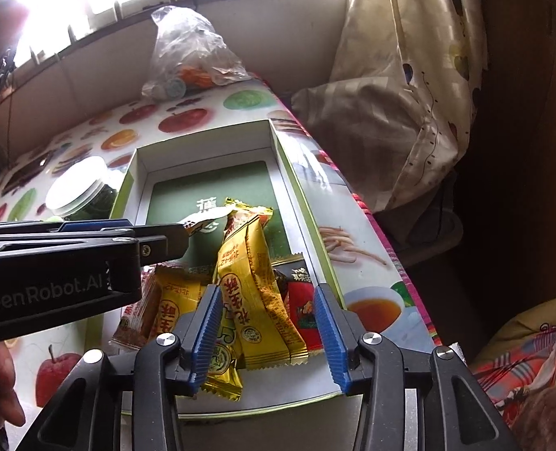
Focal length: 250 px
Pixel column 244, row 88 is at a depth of 16.5in.
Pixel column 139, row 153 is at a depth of 9.1in.
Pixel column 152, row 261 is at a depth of 4.1in.
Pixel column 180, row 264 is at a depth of 6.2in.
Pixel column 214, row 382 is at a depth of 4.2in.
